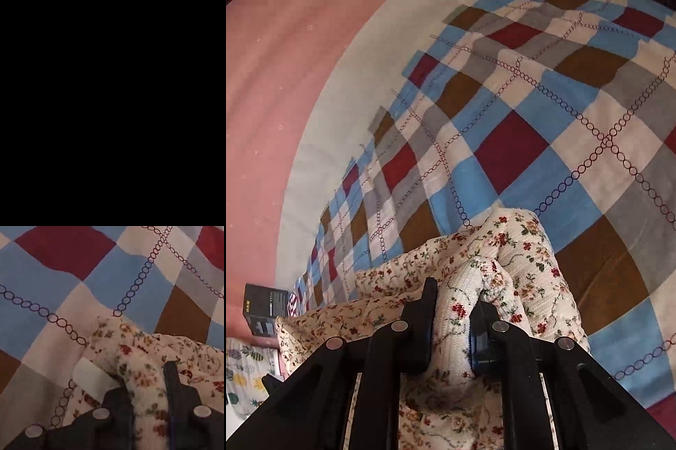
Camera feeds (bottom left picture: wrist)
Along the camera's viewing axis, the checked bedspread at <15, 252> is 0.16 meters out.
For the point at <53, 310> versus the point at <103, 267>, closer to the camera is the point at <53, 310>.
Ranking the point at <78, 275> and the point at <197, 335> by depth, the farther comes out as the point at <197, 335>.
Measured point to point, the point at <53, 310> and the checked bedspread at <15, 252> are 0.06 meters apart.
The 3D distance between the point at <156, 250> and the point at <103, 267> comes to 0.07 meters.
